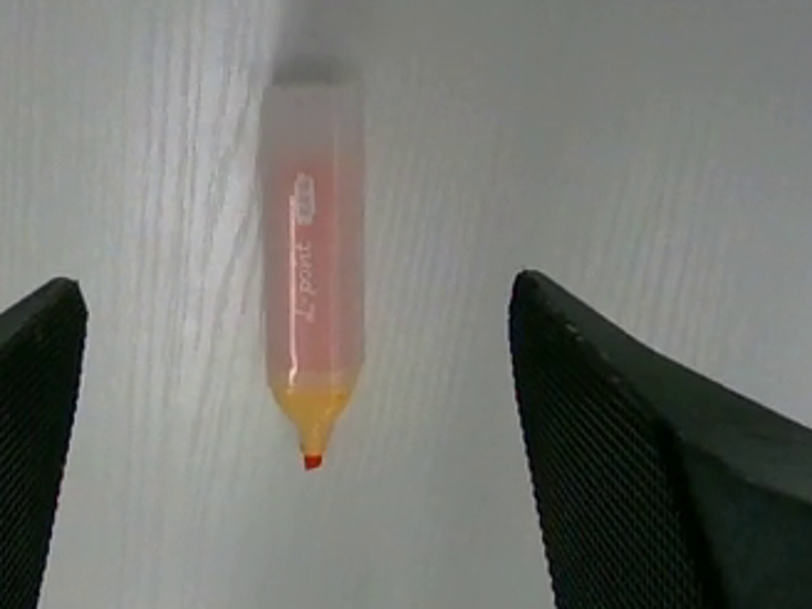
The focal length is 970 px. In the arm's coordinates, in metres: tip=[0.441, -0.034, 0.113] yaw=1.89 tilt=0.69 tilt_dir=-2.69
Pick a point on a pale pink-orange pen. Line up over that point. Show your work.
Pale pink-orange pen: at (315, 278)
Where the gripper would land: (335, 168)
Error right in the picture: about -0.005 m
Error up in the picture: about -0.028 m
Picture right, in the arm's axes = (cos(yaw), sin(yaw)) = (cos(1.89), sin(1.89)) = (-0.314, 0.949)
Picture up, in the arm's axes = (-sin(yaw), cos(yaw)) = (-0.949, -0.314)
Move = error right * picture right + error up * picture up = -0.005 * (-0.314, 0.949) + (-0.028) * (-0.949, -0.314) = (0.028, 0.004) m
New position = tip + move = (0.441, -0.034) + (0.028, 0.004) = (0.469, -0.030) m
Distance to move = sqrt(0.028^2 + 0.004^2) = 0.028 m
Lined up before the move (within 0.02 m)? 0.028 >= 0.02, so no
